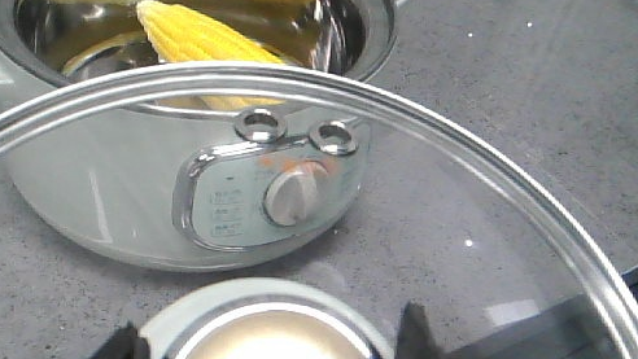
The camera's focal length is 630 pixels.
Query: Would shoving the corn at 183,35 rightward bring it closer to the middle of the picture?
(A) no
(B) yes
Result: B
Query: To push the corn at 183,35 away from the knob at 298,191, should I put my hand on the left or right side of the corn at 183,35, as seen from the camera?
(A) right
(B) left
Result: A
Query: If each object's y is its pixel distance from the top edge of the image, which is nearer zero, the knob at 298,191 or the corn at 183,35?
(A) the corn
(B) the knob
Result: A
